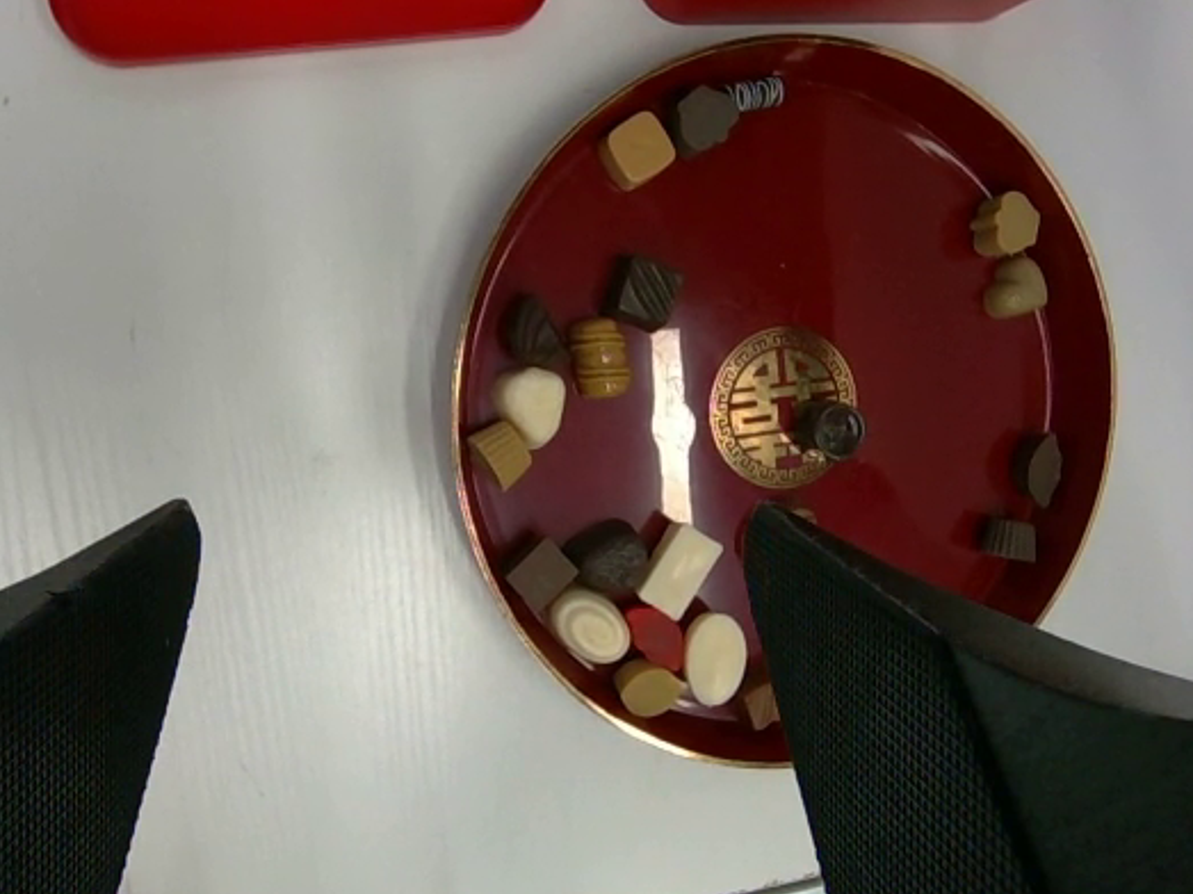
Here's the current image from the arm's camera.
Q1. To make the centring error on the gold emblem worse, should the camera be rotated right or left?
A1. Left

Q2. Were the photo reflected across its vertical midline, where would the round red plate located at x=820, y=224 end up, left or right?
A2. Left

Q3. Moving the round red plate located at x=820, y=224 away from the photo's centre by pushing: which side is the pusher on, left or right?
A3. Left

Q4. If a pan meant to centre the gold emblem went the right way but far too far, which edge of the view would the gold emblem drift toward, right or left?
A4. Left

